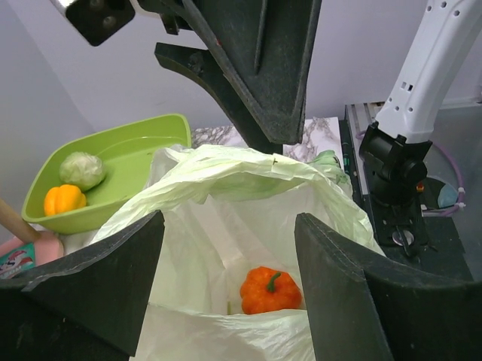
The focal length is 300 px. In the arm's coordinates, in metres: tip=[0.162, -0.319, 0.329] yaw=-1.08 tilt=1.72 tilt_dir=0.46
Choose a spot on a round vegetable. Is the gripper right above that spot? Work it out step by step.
Round vegetable: at (268, 289)
Where the gripper would land: (230, 221)
Gap right in the picture ≈ -0.016 m, after correcting for the viewing angle (in raw pixels, the point is right of the landing spot)
Gap up in the picture ≈ 0.097 m, after correcting for the viewing angle (in raw pixels, the point is below the landing spot)
Picture right, in the arm's axes = (cos(yaw), sin(yaw)) = (cos(-1.08), sin(-1.08)) = (0.471, -0.882)
Picture up, in the arm's axes = (-sin(yaw), cos(yaw)) = (0.882, 0.471)
Move = gap right × picture right + gap up × picture up = -0.016 × (0.471, -0.882) + 0.097 × (0.882, 0.471) = (0.078, 0.060) m
New position = tip + move = (0.162, -0.319) + (0.078, 0.060) = (0.240, -0.259) m
Distance to move = √(0.078² + 0.060²) = 0.098 m
Lined up (within 0.02 m)? 0.098 ≥ 0.02, so no
